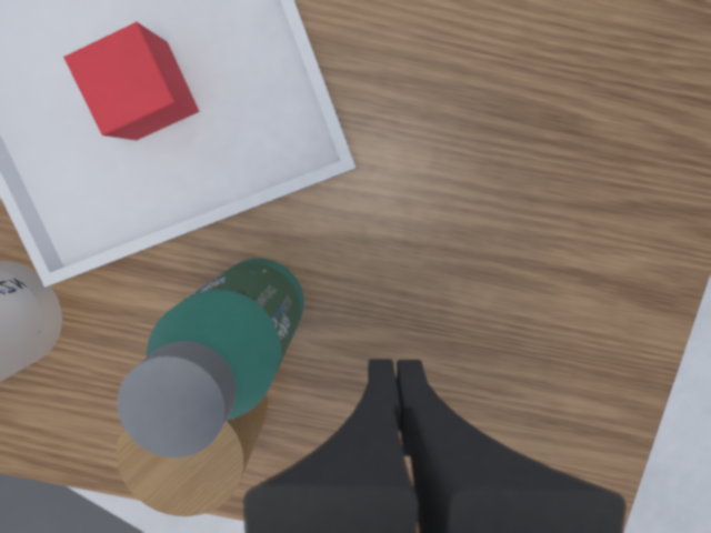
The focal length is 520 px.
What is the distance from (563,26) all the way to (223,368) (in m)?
0.210

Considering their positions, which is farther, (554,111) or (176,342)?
(554,111)

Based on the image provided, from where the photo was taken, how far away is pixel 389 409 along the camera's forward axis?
0.113 m

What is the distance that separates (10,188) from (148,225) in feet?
0.205

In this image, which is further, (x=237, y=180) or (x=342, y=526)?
(x=237, y=180)

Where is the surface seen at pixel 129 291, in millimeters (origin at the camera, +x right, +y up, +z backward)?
(-115, -13, -262)

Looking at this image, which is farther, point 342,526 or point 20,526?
point 20,526

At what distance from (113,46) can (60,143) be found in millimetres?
67

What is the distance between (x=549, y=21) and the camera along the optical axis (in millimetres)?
235

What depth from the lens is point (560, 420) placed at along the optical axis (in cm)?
26.9

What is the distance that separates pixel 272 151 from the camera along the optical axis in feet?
0.803

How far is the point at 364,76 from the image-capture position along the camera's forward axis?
0.789ft

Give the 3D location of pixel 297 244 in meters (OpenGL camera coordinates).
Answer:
(-0.029, 0.011, -0.255)

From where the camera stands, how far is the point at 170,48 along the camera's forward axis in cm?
23.6

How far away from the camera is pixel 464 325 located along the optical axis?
0.856 ft

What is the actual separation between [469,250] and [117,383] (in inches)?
7.66

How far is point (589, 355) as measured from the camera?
26.2 centimetres
